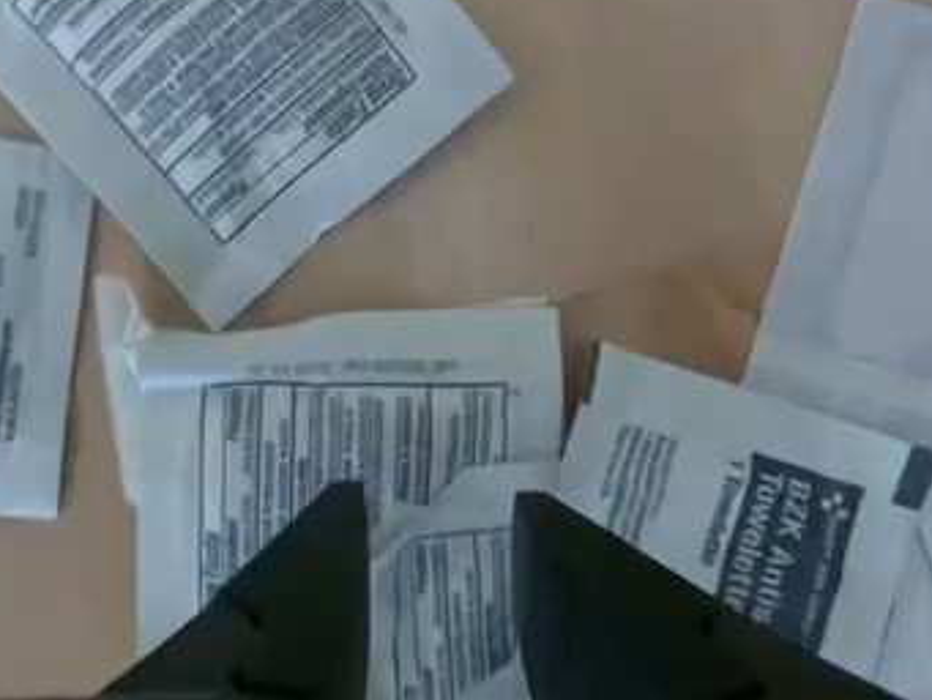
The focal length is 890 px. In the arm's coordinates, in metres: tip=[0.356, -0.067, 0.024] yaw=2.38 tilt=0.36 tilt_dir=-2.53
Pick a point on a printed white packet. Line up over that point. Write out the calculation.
Printed white packet: pixel (392, 400)
Spot straight below the gripper: (438, 510)
Gap right in the image ≈ -0.007 m
Gap up in the image ≈ 0.016 m
Image right, in the arm's axes = (cos(yaw), sin(yaw)) = (cos(2.38), sin(2.38)) = (-0.724, 0.690)
Image up, in the arm's axes = (-sin(yaw), cos(yaw)) = (-0.690, -0.724)
Move = gap right × image right + gap up × image up = -0.007 × (-0.724, 0.690) + 0.016 × (-0.690, -0.724) = (-0.006, -0.016) m
Target = tip + move = (0.356, -0.067) + (-0.006, -0.016) = (0.350, -0.083) m
Length of the move = √((-0.006)² + (-0.016)²) = 0.017 m
Lined up before moving (within 0.02 m)? 0.017 < 0.02, so yes
